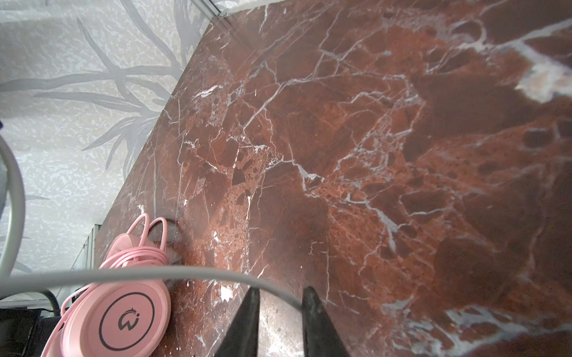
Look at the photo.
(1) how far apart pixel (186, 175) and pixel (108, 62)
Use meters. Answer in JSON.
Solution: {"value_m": 0.433}
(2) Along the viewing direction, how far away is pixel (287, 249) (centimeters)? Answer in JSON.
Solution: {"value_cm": 19.3}
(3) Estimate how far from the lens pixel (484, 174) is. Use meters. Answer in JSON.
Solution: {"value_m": 0.128}
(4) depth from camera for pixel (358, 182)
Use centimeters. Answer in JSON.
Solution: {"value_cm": 17.2}
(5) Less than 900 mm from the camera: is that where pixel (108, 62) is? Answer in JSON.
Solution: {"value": true}
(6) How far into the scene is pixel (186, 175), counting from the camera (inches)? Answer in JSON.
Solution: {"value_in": 14.2}
